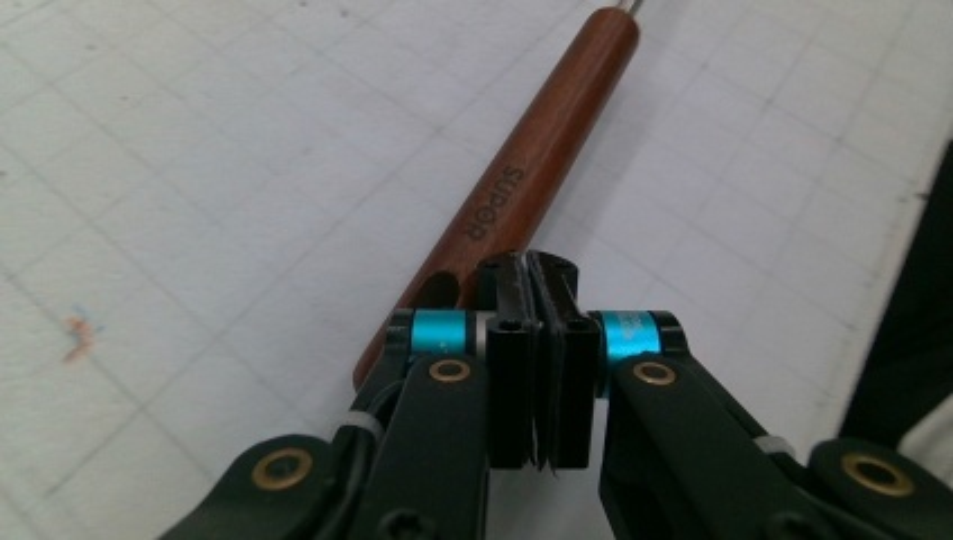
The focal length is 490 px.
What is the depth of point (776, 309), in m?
0.125
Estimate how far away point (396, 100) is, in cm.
14.6
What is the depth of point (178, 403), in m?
0.106
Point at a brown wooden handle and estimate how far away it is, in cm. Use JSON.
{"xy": [497, 219], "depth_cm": 9.9}
